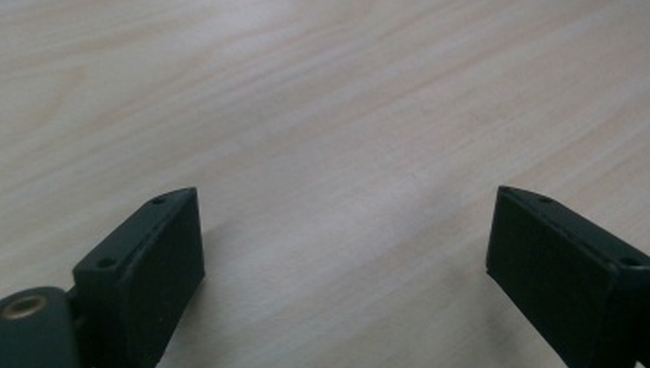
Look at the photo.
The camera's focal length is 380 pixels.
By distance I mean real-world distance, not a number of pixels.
Tell me the distance between the spot at x=131, y=88 and the spot at x=0, y=266. Don't use digits.
=> Eight centimetres.
i need the depth for the spot at x=131, y=88
Don't use digits.
=> Sixteen centimetres.
How far back from the lens is the spot at x=0, y=266? Don't use digits.
=> Twelve centimetres.
When you look at this photo, can you tell me which of the two, the spot at x=335, y=182 or the spot at x=508, y=199, is positioned farther away from the camera that took it?
=> The spot at x=335, y=182.
What distance separates the spot at x=254, y=180 from the camera? Don't use digits.
=> Fifteen centimetres.
Length of the straight line joining the spot at x=508, y=199 and the spot at x=520, y=139? Don't use digits.
=> Nine centimetres.
How far is the spot at x=335, y=182 to the spot at x=490, y=178? Don't use digits.
=> Six centimetres.
